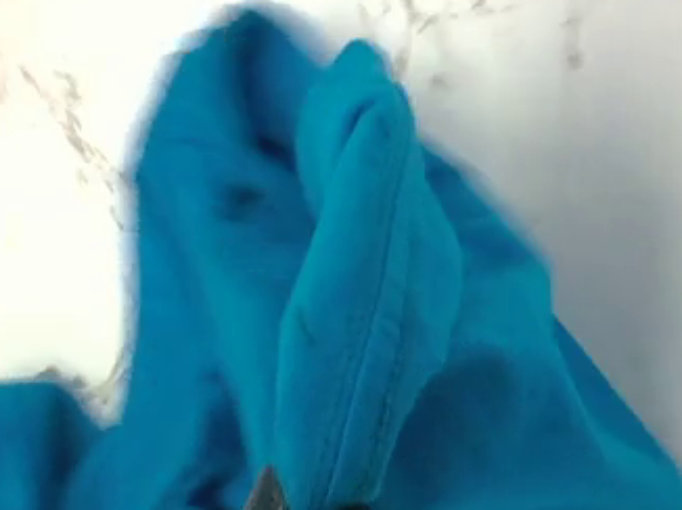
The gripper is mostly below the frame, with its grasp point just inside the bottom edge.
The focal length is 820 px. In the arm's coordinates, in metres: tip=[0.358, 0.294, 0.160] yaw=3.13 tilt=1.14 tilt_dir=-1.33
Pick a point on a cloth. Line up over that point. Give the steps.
Cloth: pixel (350, 331)
Spot straight below the gripper: (436, 503)
Offset right in the image ≈ 0.013 m (as if seen from straight overhead; perspective puts the point's pixel left of the landing spot)
Offset up in the image ≈ 0.026 m
Image right, in the arm's axes = (cos(yaw), sin(yaw)) = (cos(3.13), sin(3.13)) = (-1.000, 0.012)
Image up, in the arm's axes = (-sin(yaw), cos(yaw)) = (-0.012, -1.000)
Move = offset right × image right + offset up × image up = 0.013 × (-1.000, 0.012) + 0.026 × (-0.012, -1.000) = (-0.013, -0.026) m
Goal = tip + move = (0.358, 0.294) + (-0.013, -0.026) = (0.345, 0.268) m
Length of the move = √((-0.013)² + (-0.026)²) = 0.029 m
Lined up to begin with (within 0.02 m)? 0.029 ≥ 0.02, so no
